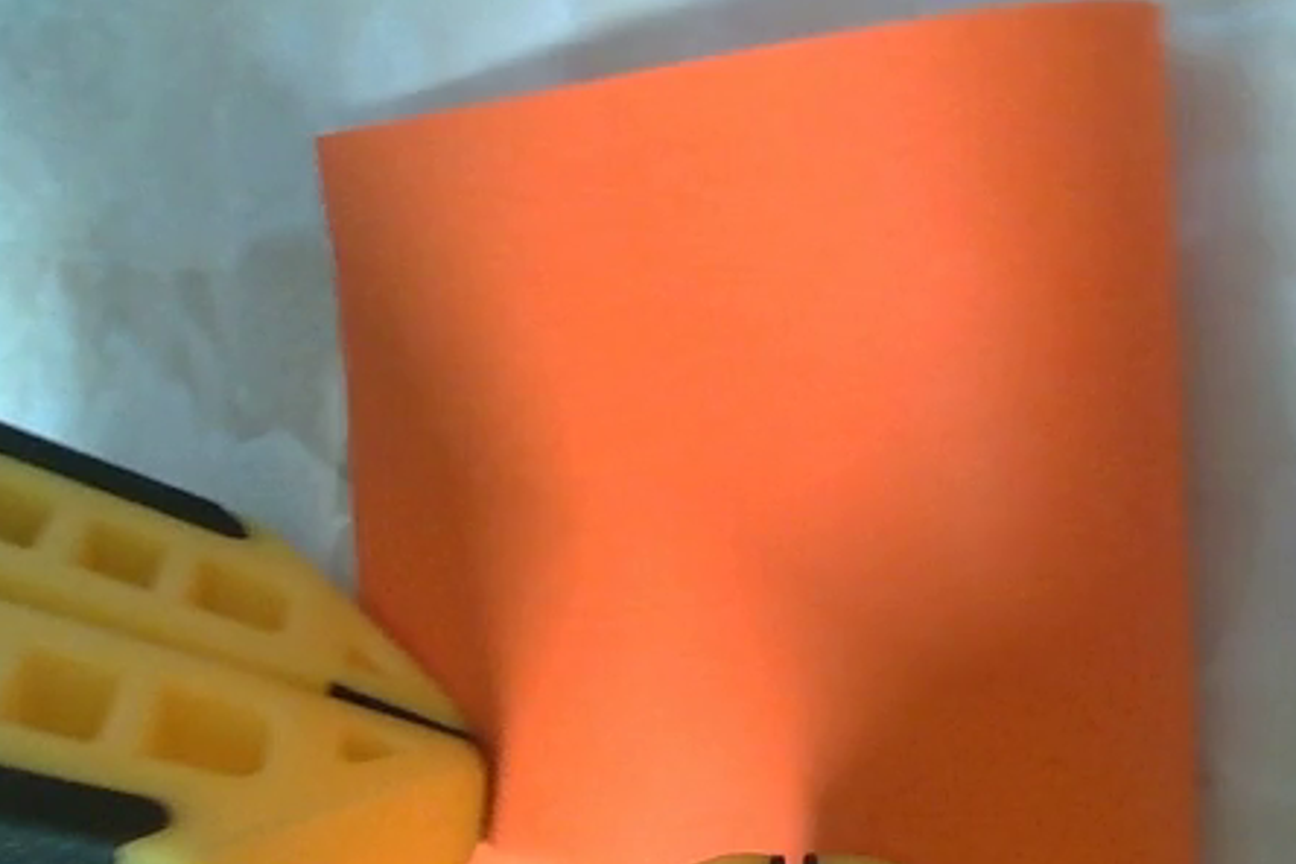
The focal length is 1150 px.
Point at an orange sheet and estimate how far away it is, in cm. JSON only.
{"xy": [769, 360], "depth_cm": 8.8}
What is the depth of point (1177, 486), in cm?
7.2
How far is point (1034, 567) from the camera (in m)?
0.077
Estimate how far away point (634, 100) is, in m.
0.093
